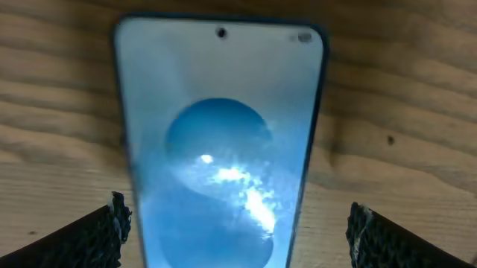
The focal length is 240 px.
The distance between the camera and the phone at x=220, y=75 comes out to 3.4 inches.
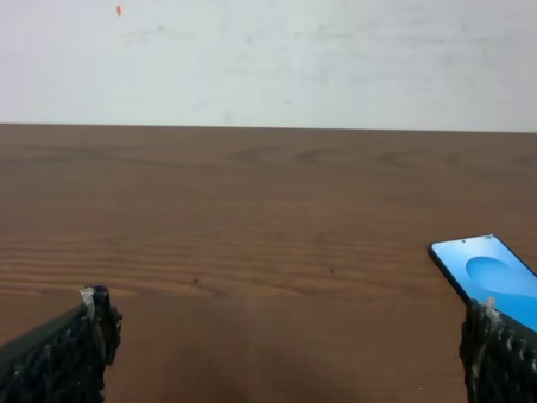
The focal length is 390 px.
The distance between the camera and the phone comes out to 13.2 inches.
